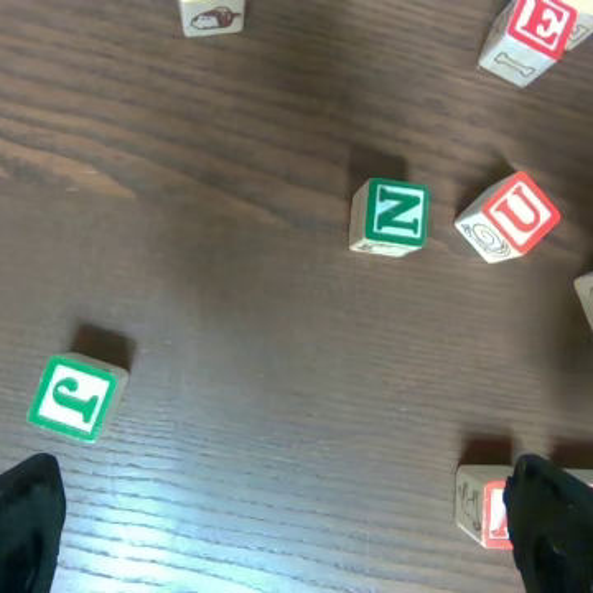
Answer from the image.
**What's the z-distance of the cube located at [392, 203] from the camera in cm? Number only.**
24.4

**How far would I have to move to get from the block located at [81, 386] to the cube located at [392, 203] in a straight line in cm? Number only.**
15.7

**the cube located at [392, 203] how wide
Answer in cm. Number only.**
3.5

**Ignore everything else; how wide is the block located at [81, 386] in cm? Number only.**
3.2

